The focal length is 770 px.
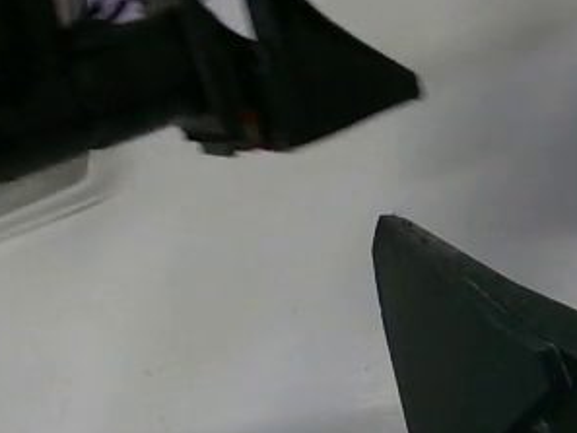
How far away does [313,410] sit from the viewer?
0.545 metres

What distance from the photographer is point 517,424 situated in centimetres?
9.3

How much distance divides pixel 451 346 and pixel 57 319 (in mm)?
697

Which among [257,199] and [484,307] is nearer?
[484,307]

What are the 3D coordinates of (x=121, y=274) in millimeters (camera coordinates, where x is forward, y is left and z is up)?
(704, 155, -54)

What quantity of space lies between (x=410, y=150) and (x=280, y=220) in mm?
119

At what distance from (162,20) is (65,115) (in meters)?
0.062

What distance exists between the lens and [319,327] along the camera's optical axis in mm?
554

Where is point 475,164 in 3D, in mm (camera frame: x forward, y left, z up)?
(500, -116, 34)

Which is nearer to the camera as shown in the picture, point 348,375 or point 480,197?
point 480,197

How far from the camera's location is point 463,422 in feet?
0.362

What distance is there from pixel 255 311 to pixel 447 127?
0.200 m

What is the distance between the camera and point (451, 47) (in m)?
0.526

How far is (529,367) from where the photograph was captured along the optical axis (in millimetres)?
89

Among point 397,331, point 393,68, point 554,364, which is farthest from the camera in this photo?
point 393,68

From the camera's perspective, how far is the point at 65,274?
2.494 ft

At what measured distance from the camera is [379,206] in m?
0.538

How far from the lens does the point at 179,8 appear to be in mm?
327

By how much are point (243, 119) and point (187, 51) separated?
0.040 m

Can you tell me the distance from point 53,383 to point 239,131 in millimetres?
496

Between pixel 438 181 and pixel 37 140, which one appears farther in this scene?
pixel 438 181

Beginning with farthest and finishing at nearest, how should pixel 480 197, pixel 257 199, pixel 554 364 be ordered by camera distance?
1. pixel 257 199
2. pixel 480 197
3. pixel 554 364

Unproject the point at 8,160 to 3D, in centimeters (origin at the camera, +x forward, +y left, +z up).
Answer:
(31.8, 12.1, 2.4)
